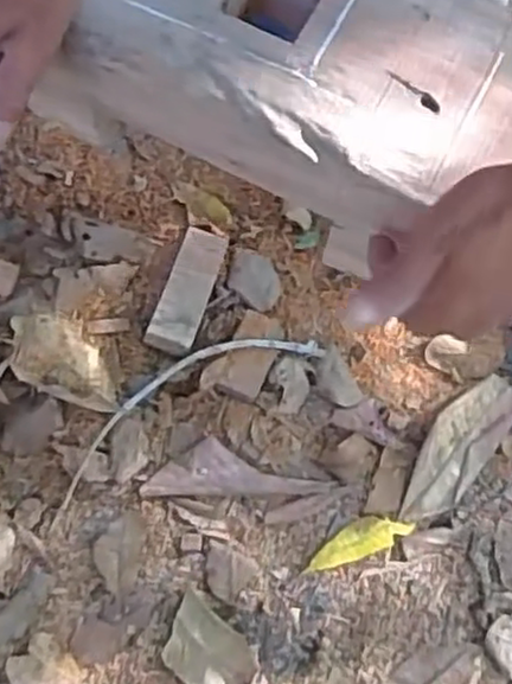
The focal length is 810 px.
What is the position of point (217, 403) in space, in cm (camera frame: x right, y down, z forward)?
(-4.2, 6.8, 92.3)

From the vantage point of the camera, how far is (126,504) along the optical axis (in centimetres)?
89.0

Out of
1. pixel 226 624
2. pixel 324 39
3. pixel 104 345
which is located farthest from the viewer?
pixel 104 345

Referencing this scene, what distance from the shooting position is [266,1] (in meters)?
0.514

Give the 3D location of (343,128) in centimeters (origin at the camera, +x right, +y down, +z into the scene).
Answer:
(5.0, -12.1, 45.1)

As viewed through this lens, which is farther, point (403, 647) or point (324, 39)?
point (403, 647)

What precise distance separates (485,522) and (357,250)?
0.486 m

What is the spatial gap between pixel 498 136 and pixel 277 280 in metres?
0.520

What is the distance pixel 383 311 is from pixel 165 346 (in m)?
0.552

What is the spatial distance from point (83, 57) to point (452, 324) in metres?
0.265

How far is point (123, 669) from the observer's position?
2.808 feet

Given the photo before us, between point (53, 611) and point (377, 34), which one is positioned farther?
point (53, 611)

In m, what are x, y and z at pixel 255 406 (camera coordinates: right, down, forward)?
(0.000, 0.070, 0.921)

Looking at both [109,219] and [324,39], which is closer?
[324,39]

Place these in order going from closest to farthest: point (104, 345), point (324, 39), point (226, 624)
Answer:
1. point (324, 39)
2. point (226, 624)
3. point (104, 345)

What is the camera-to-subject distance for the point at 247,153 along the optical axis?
0.478m

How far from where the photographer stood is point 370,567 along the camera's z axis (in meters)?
0.884

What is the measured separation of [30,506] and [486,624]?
0.497 metres

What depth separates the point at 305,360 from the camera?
3.033 ft

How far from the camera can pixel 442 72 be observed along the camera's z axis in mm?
465

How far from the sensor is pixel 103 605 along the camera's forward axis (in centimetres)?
86.6

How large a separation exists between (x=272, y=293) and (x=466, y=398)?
0.835ft

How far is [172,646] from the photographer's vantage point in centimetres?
86.0
